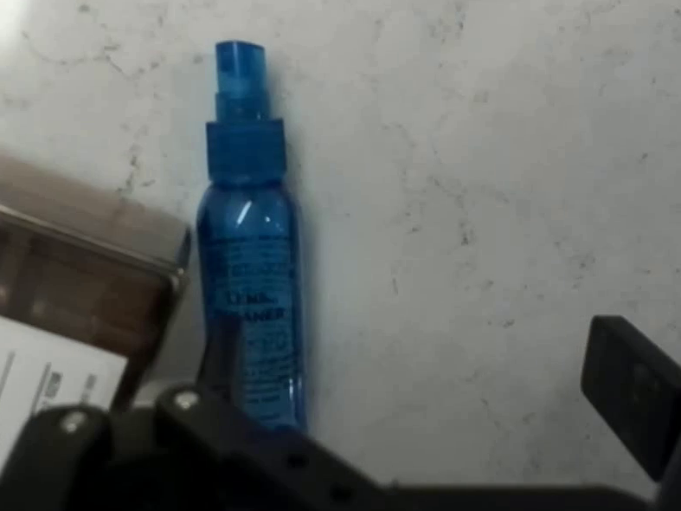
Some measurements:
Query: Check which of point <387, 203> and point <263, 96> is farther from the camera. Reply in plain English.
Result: Point <387, 203> is the more distant one.
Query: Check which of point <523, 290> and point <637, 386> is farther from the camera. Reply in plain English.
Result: Point <523, 290> is the more distant one.
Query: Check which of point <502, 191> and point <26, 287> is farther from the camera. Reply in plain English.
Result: Point <502, 191> is the more distant one.
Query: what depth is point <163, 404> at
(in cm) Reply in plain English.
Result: Close to 11 cm.
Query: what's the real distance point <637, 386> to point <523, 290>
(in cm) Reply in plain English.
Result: Approximately 9 cm.
